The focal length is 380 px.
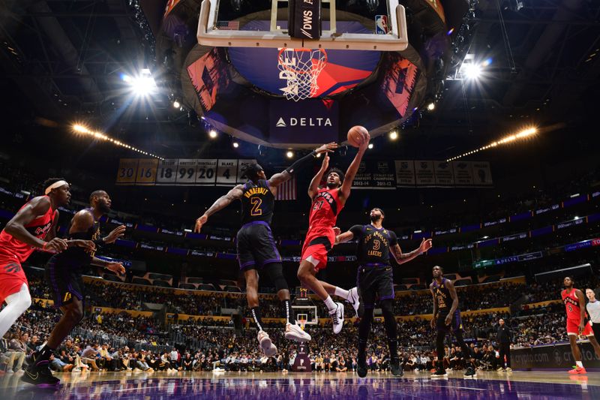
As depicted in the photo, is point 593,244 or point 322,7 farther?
point 593,244

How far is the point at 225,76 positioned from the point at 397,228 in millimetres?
26996

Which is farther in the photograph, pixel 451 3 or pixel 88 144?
pixel 88 144

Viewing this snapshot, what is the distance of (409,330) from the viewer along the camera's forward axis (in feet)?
88.5

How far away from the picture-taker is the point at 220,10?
9023 millimetres

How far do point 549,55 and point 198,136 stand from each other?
800 inches

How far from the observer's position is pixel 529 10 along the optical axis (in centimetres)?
1477

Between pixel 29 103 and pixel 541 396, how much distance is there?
85.3 ft

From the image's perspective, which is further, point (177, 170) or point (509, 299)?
point (509, 299)

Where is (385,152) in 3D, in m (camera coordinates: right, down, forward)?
(6.36, -3.50, 28.22)

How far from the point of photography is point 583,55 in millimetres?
16516

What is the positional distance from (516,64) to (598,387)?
56.5ft

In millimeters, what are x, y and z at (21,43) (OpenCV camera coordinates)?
(-12091, -6802, 16547)

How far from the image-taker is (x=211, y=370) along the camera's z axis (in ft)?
64.7

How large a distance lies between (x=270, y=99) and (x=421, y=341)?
66.2 feet

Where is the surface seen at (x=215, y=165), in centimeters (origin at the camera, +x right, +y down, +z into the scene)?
(-501, -205, 2266)

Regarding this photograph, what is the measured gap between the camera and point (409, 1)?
301 inches

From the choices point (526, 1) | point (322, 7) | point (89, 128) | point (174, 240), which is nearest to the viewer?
point (322, 7)

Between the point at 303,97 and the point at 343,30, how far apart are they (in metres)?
1.91

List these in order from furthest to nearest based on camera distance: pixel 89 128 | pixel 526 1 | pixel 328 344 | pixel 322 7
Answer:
pixel 328 344 > pixel 89 128 > pixel 526 1 > pixel 322 7

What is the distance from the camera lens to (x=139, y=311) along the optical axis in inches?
1081

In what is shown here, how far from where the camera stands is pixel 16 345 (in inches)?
431

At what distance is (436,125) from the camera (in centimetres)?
2344
